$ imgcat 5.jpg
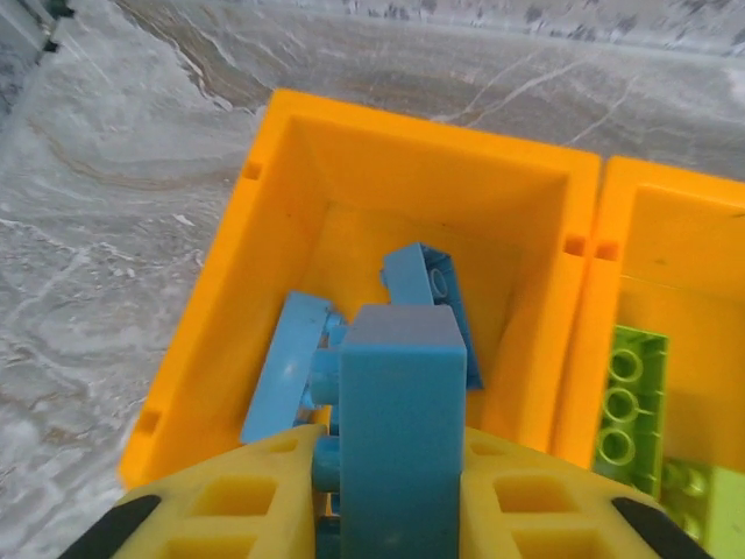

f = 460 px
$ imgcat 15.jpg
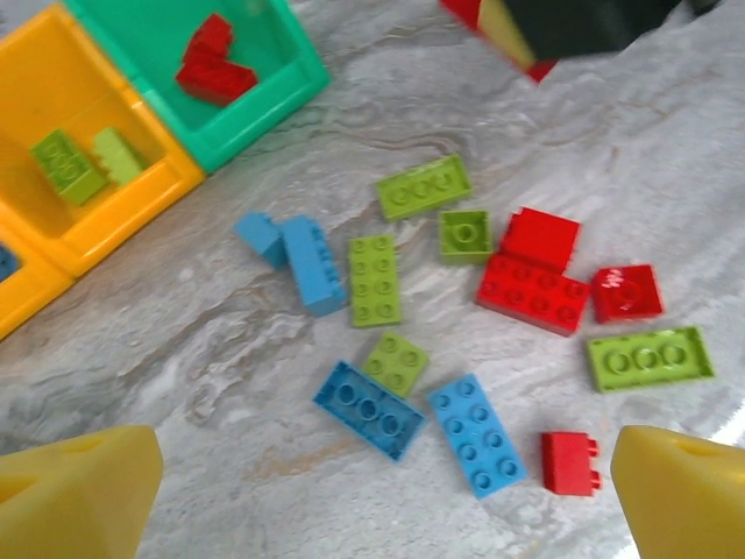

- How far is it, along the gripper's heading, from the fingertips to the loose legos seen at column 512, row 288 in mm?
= 189
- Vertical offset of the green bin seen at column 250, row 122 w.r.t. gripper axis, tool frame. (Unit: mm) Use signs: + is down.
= -31
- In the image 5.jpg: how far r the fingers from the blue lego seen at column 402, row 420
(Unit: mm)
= 30
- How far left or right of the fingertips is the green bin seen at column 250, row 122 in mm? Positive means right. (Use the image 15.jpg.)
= -99
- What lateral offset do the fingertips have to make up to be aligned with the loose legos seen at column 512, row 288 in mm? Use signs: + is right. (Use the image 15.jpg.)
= 81
